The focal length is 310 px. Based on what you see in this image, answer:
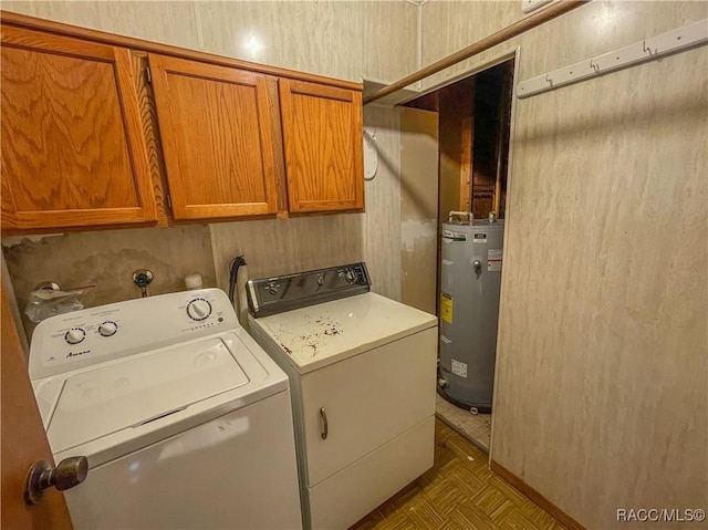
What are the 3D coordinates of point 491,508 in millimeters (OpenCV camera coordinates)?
(670, 1184, 1512)

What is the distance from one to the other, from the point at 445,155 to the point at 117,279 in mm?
2358

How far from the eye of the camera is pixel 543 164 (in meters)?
1.28

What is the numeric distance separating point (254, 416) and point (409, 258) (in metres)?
1.63

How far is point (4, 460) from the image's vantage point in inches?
18.8

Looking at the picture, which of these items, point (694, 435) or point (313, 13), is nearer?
point (694, 435)

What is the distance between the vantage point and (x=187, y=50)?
110 centimetres

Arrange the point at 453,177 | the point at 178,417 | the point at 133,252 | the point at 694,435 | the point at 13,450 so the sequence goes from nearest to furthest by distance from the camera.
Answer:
1. the point at 13,450
2. the point at 178,417
3. the point at 694,435
4. the point at 133,252
5. the point at 453,177

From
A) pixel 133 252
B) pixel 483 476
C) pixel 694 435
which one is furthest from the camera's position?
pixel 483 476

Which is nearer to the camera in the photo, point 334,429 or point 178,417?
point 178,417

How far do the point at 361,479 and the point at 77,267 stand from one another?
148 centimetres

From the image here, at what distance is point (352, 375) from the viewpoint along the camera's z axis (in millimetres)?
1218

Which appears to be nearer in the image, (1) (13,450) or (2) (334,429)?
(1) (13,450)

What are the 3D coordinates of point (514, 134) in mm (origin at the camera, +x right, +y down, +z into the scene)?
(704, -571, 1359)

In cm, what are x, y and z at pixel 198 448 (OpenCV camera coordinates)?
(-44, 52, 87)

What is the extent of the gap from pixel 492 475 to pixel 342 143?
192cm

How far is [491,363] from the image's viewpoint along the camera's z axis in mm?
2045

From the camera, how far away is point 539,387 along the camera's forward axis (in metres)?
1.42

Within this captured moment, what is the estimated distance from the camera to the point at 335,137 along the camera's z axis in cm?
146

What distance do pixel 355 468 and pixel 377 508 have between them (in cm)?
40

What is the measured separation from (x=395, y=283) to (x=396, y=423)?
102 cm

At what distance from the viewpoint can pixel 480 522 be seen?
1.45 meters

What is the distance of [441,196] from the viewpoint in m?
2.53
